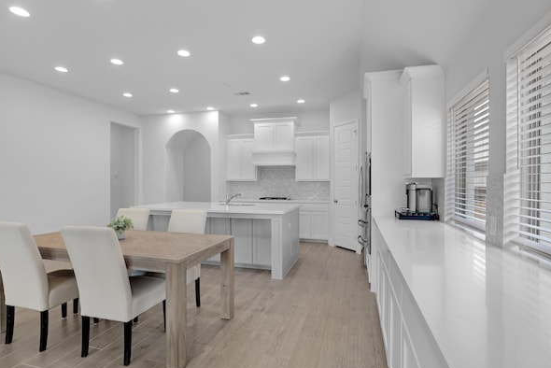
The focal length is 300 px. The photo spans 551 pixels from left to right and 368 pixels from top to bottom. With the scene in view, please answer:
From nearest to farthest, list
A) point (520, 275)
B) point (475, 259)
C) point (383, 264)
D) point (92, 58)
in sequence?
point (520, 275) < point (475, 259) < point (383, 264) < point (92, 58)

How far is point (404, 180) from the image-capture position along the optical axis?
3.14m

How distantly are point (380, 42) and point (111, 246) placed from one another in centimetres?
300

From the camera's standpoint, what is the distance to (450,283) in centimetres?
108

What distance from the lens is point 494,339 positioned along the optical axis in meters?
0.69

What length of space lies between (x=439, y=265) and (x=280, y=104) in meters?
5.33

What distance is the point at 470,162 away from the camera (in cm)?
224

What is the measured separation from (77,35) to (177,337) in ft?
10.9

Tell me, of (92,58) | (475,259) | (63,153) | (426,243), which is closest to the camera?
(475,259)

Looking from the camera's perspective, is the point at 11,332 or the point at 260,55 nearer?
the point at 11,332

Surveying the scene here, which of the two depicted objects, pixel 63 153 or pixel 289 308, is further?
pixel 63 153

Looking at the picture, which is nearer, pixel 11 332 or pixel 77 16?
pixel 11 332

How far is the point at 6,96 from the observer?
436 centimetres

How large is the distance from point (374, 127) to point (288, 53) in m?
1.48

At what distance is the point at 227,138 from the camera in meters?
6.95

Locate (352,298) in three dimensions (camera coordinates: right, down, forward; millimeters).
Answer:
(814, 1209, 3168)

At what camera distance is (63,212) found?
5.26 metres

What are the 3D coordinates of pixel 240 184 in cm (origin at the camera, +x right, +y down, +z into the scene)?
(-84, 1, 714)

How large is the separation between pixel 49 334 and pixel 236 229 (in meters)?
2.32

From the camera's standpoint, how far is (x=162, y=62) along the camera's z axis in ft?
13.1

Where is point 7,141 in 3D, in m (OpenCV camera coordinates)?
(-3.90, -0.62, 4.37)

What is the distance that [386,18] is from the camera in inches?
102

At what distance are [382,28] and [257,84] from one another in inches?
99.4
